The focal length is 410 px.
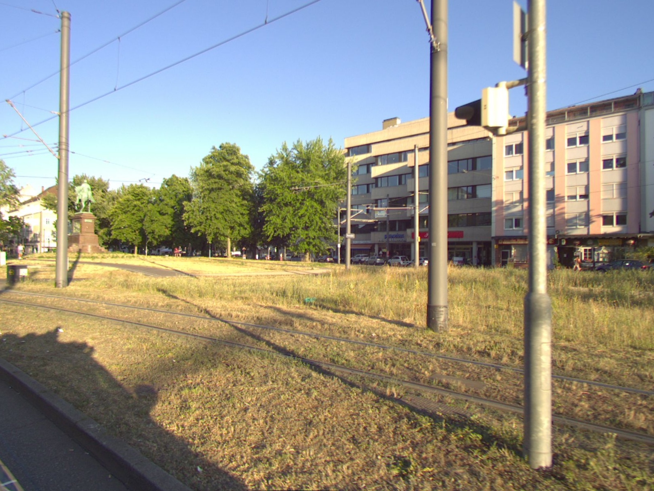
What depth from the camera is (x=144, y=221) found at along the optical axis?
7205 cm

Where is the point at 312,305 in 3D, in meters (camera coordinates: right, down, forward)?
(-0.45, 1.69, 11.89)

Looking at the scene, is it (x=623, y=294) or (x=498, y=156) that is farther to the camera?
(x=498, y=156)

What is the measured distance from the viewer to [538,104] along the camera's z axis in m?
2.77

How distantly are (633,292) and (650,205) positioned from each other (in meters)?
38.0

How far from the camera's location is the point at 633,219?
4402cm

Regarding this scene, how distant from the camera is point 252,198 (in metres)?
58.6

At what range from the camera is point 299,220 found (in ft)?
171

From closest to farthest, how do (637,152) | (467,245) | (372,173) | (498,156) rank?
(637,152) < (498,156) < (467,245) < (372,173)

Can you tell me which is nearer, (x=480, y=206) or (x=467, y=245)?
(x=480, y=206)

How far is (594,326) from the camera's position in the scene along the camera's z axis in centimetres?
919

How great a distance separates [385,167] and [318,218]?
1059 inches

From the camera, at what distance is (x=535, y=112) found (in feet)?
9.29

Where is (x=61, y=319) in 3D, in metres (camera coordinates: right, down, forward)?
(-5.70, 1.54, 8.38)

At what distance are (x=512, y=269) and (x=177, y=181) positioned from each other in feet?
207

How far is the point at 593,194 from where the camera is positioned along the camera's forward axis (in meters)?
46.2

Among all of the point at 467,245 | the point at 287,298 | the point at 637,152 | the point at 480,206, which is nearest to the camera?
the point at 287,298

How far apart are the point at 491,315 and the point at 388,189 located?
64766 millimetres

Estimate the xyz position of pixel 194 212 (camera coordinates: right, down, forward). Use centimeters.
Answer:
(-1871, -446, 5612)

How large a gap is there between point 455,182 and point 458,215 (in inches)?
185

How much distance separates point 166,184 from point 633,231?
6838 cm

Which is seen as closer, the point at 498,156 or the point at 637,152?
the point at 637,152

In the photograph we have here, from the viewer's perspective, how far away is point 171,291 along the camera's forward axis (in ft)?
51.6
